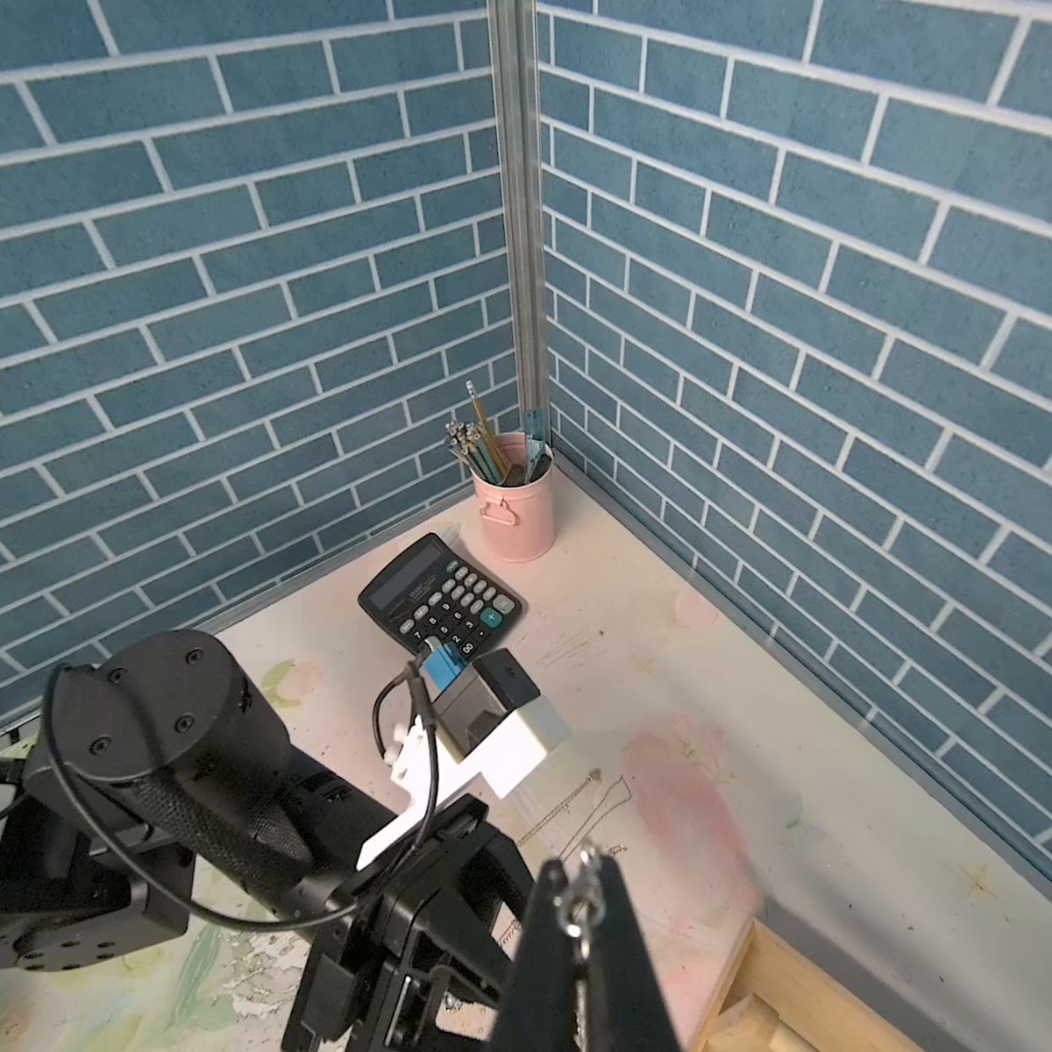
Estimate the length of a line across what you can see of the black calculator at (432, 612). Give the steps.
Actual span ≈ 11.4 cm
Opposite edges: (405, 646), (472, 565)
Apparent span = √((472 - 405)² + (646 - 565)²) = 105 px
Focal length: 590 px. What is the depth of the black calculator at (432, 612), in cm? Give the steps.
Depth = focal length · actual span / apparent span = 590 · 11.4 / 105 = 64.1 cm
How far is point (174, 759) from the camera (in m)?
0.213
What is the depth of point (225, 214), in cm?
50.8
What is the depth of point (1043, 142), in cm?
31.3
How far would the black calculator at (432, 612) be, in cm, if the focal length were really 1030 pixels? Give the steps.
Depth = focal length · actual span / apparent span = 1030 · 11.4 / 105 = 111.8 cm
